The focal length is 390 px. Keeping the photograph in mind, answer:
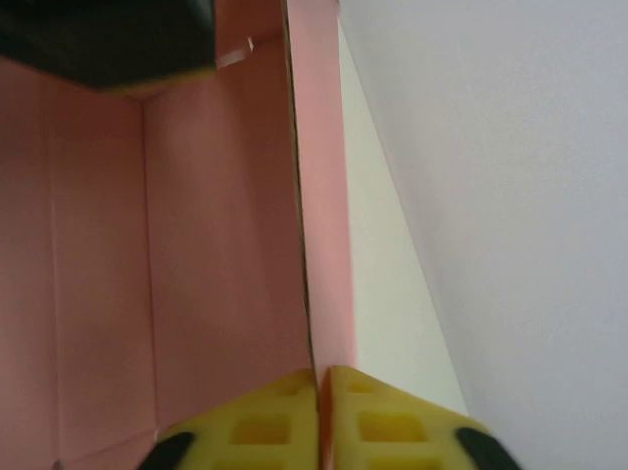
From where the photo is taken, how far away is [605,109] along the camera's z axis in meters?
0.384

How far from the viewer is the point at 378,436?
7.2 centimetres

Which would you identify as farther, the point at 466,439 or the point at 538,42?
the point at 538,42

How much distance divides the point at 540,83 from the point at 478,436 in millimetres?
446

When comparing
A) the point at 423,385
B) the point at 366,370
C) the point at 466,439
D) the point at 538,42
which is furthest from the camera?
the point at 423,385

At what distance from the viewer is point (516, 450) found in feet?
1.769

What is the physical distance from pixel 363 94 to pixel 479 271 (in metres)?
0.264

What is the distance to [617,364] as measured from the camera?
1.449ft

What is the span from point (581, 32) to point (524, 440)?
1.648 feet

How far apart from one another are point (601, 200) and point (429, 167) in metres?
0.184

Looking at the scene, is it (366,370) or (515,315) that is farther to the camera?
(515,315)

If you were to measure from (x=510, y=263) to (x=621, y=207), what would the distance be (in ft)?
0.410

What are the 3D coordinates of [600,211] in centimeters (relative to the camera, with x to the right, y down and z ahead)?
(30.4, -2.4, 41.0)

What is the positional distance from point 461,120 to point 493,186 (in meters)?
0.086

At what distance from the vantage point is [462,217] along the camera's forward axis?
0.486m

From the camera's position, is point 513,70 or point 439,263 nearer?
point 513,70

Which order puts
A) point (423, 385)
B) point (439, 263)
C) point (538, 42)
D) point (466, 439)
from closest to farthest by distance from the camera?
point (466, 439) → point (538, 42) → point (423, 385) → point (439, 263)

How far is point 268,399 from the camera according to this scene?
0.076 metres

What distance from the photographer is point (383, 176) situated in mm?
478

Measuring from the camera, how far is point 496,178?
45.4 centimetres

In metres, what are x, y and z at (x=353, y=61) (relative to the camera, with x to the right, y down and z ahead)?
(0.050, -0.218, 0.489)

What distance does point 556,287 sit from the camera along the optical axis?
1.486 feet

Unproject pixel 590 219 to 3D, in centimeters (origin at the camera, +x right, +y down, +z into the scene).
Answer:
(29.8, -1.6, 41.7)
